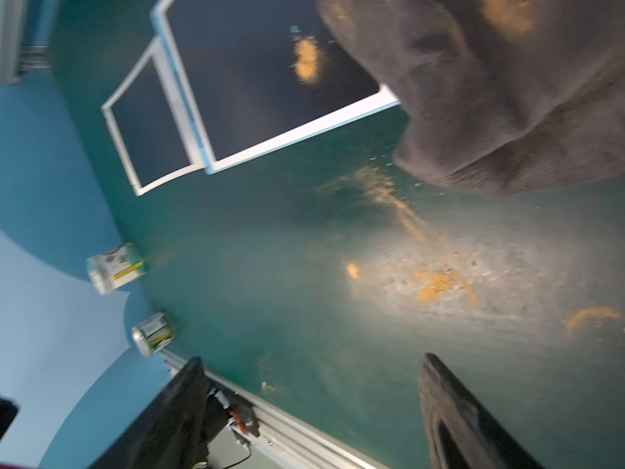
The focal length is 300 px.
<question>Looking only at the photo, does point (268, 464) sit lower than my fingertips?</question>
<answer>yes</answer>
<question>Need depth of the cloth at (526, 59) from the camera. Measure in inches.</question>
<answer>about 5.8 inches</answer>
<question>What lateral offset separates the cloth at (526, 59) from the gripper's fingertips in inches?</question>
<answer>right: 4.3 inches</answer>
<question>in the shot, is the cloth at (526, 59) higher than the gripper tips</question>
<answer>yes</answer>
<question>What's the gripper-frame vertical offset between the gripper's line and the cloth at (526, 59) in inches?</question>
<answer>up: 3.4 inches</answer>
